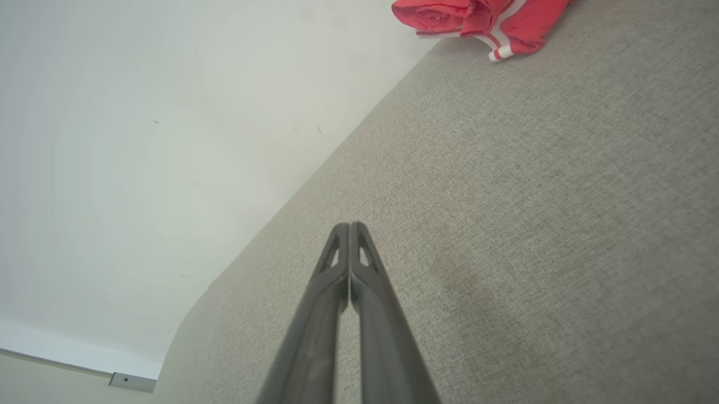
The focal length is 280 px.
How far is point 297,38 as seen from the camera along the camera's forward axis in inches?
19.28

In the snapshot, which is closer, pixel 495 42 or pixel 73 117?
pixel 495 42

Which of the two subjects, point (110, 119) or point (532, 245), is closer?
point (532, 245)

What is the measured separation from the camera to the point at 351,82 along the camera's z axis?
21.02 inches

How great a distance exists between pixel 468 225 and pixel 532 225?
3.5cm

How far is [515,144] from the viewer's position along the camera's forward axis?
171 mm

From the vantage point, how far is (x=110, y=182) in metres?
0.593

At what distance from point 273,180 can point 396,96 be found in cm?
36.9

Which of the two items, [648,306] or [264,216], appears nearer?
[648,306]

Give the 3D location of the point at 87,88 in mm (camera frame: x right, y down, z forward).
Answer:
(-490, -205, 493)

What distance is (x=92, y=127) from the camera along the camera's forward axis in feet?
1.742

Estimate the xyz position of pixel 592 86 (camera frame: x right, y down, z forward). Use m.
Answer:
(0.129, -0.064, 0.155)

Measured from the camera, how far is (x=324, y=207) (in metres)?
0.319

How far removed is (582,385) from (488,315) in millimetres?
43

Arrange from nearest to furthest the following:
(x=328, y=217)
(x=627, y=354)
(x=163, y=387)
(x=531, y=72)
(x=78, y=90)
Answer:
(x=627, y=354)
(x=531, y=72)
(x=328, y=217)
(x=163, y=387)
(x=78, y=90)

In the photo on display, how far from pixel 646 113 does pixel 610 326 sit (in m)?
0.101

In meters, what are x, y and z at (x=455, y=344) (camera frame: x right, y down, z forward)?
(0.048, 0.071, 0.133)

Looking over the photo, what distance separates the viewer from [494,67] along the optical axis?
0.753ft

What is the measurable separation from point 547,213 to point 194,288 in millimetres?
891

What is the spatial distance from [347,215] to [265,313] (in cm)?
13.4

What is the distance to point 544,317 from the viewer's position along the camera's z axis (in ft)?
0.374

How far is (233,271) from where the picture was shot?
0.440 meters

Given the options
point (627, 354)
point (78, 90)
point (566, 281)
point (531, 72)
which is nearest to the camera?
point (627, 354)
